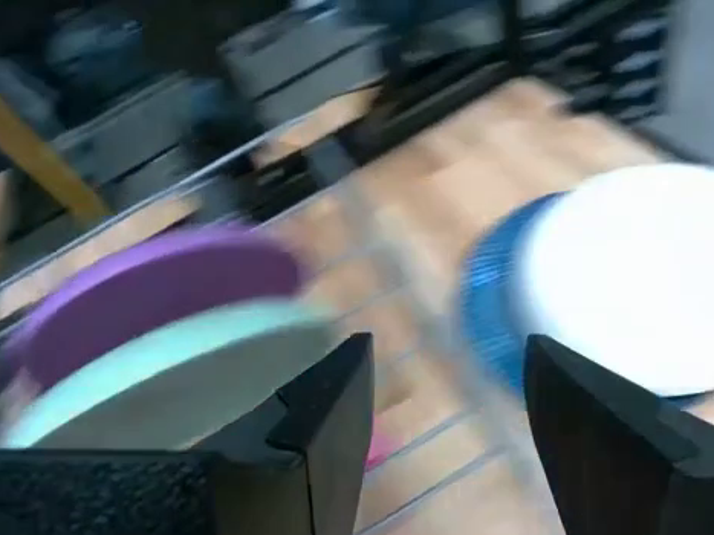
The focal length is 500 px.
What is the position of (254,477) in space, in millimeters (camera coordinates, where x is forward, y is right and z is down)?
(43, -9, 18)

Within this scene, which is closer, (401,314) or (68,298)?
(68,298)

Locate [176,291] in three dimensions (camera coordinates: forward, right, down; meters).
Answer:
(0.275, -0.097, 0.013)

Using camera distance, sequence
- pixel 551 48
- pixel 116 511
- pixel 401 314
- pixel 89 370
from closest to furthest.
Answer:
pixel 116 511 < pixel 89 370 < pixel 401 314 < pixel 551 48

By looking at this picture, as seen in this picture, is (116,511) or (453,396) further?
(453,396)

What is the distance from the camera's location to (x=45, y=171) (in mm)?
782

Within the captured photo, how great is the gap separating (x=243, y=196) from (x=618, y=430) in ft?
1.869

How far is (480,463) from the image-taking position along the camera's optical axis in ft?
1.127

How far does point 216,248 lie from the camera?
10.88 inches

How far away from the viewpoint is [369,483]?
36.0cm

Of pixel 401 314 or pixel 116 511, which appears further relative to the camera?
pixel 401 314

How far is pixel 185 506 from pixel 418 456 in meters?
0.351

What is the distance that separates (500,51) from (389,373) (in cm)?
43.4

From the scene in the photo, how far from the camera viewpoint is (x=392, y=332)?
1.435 ft

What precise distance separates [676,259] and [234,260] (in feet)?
0.975

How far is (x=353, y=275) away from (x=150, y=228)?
309 mm

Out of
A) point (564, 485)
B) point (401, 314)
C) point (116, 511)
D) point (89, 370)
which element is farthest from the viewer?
point (401, 314)

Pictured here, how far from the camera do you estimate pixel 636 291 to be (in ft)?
1.091

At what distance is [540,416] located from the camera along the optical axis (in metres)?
0.090

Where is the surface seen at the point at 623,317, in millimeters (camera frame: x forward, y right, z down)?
(327, 183, 34)

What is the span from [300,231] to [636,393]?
19.85 inches

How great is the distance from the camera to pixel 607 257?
1.165ft

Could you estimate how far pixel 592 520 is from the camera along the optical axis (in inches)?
2.80
